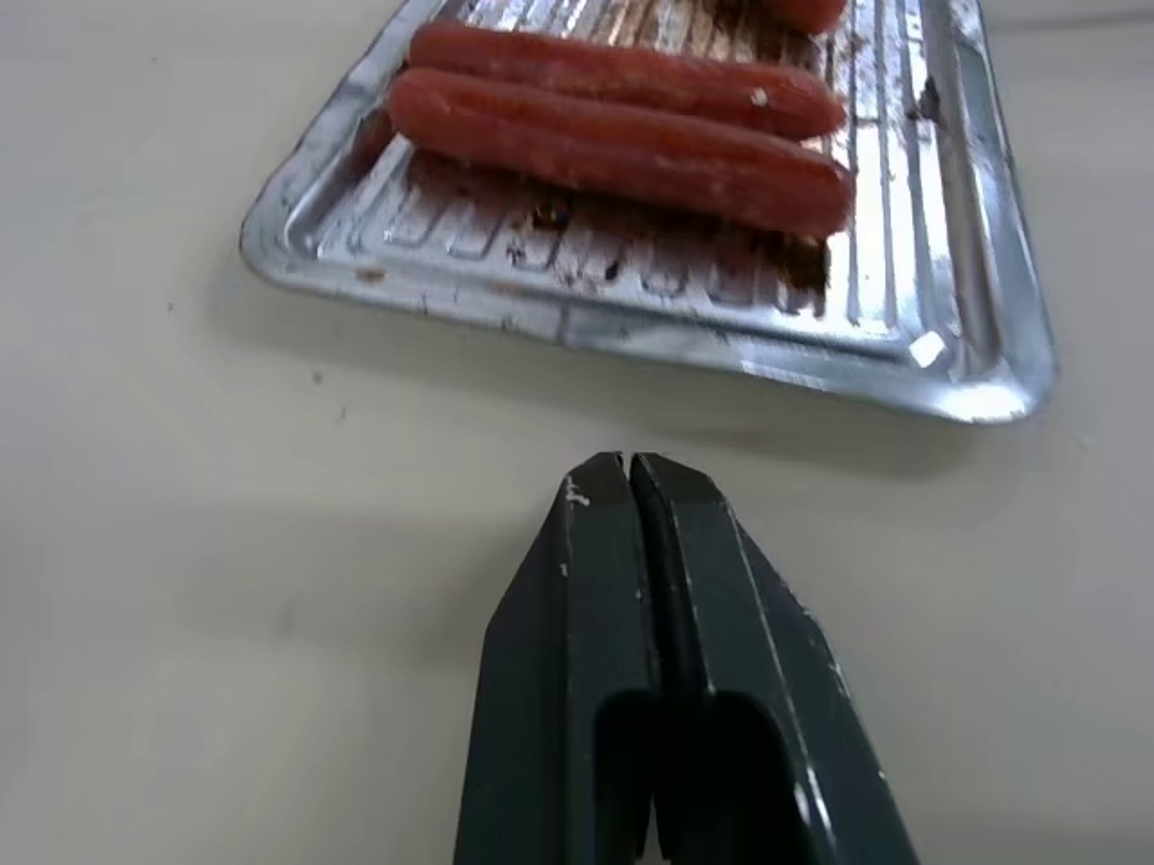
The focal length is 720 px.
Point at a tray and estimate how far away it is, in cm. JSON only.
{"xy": [927, 323], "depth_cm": 13.0}
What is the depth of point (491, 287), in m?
0.133
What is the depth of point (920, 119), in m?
0.167
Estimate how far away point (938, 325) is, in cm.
12.9
